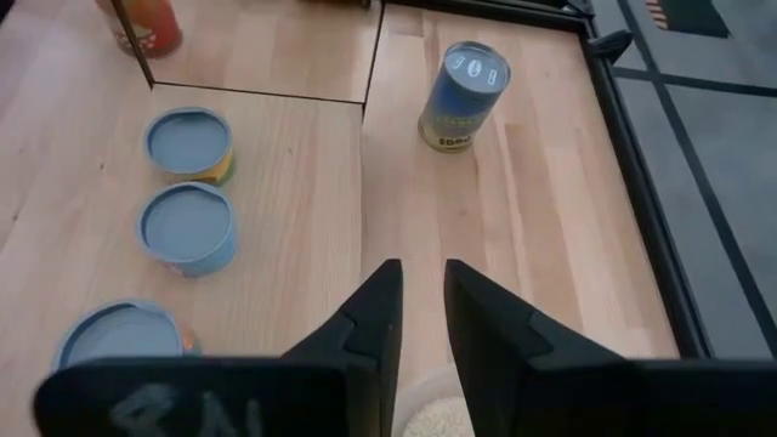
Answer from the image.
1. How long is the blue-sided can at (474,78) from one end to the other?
114 millimeters.
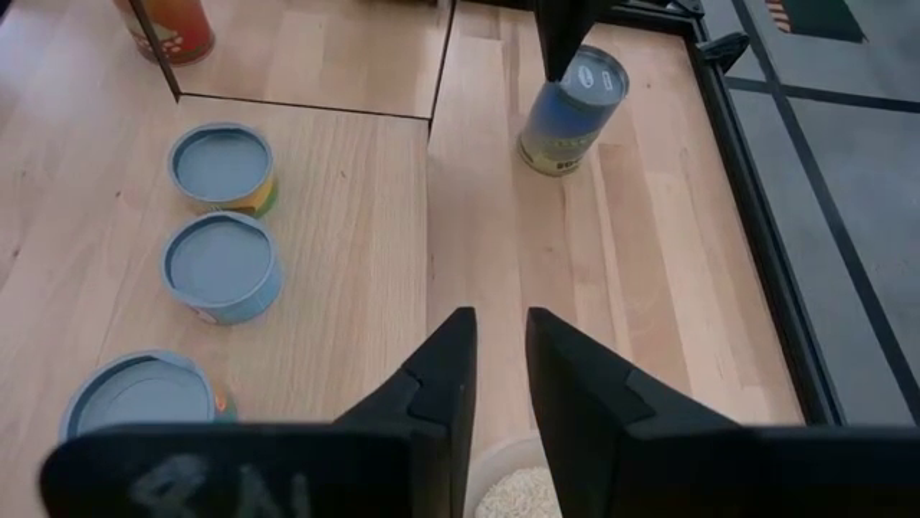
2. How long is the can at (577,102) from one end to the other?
115 millimeters.
